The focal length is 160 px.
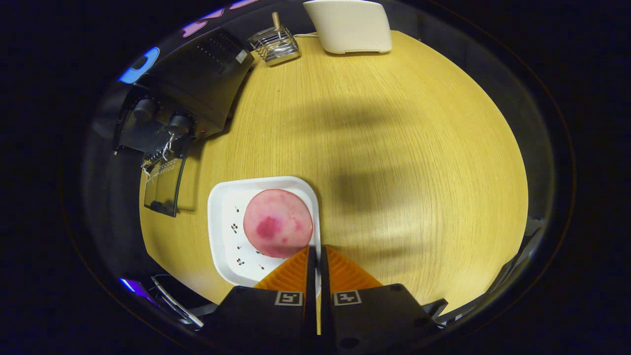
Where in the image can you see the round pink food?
(278, 223)

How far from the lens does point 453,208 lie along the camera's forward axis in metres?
0.120

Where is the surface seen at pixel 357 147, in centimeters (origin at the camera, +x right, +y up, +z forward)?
(3.7, 4.2, 15.4)

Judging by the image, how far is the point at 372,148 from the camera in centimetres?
14.9

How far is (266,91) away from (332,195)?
0.662 ft

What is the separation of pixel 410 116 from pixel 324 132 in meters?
0.098

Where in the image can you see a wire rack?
(275, 46)

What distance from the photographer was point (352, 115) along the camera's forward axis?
0.158 m

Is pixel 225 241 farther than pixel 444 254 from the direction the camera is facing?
Yes

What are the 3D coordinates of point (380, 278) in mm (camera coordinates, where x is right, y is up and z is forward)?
(65, -115, 135)

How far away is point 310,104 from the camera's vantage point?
17.4 centimetres

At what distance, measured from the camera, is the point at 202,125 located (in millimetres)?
164

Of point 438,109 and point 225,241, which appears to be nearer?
point 438,109

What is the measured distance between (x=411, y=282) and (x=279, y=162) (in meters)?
0.218

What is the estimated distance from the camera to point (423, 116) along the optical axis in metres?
0.135

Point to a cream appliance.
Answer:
(349, 25)

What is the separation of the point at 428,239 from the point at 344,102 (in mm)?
192

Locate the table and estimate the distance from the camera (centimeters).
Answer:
(394, 148), 14.3 centimeters

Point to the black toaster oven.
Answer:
(192, 94)

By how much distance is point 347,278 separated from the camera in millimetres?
89

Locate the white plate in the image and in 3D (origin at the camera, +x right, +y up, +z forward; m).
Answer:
[222,232], at (-0.136, -0.077, 0.186)

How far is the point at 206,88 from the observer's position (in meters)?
0.137

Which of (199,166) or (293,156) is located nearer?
(293,156)
